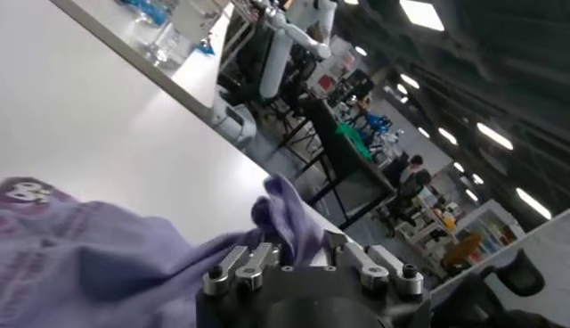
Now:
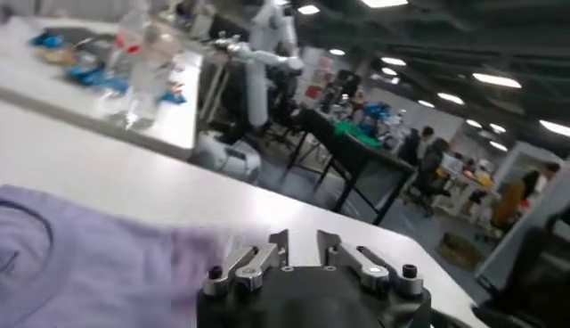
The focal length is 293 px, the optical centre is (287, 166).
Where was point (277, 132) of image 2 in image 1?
[279, 108]
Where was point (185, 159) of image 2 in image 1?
[201, 115]
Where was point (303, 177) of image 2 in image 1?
[289, 161]
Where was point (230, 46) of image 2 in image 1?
[267, 9]
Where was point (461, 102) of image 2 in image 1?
[456, 144]
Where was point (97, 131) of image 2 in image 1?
[124, 57]
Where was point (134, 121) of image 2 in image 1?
[163, 61]
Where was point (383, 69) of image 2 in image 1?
[398, 85]
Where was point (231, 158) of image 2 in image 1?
[229, 118]
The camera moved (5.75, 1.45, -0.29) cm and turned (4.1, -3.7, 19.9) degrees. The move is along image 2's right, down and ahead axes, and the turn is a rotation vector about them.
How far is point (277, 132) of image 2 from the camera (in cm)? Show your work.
In image 1: (279, 108)
Lens distortion: small
Corrected for the turn = (279, 108) rotated by (-4.1, 3.7, -19.9) degrees = (282, 132)
Shift in x = 282 - 277 = 5 px, too small to triangulate
Depth by eye ≈ 375.5 cm
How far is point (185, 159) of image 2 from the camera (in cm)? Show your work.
In image 1: (201, 115)
Lens distortion: small
Corrected for the turn = (201, 115) rotated by (-4.1, 3.7, -19.9) degrees = (213, 165)
Shift in x = 213 - 185 = 28 px
Pixels from centre = 213 - 287 = -74 px
Depth = (focal length · move right - pixels from centre · move ahead) / shift = (293 · 5.75 - (-74) · (-0.29)) / 28 = (1684.75 - 21.46) / 28 = 1663.29 / 28 = 59.4 cm
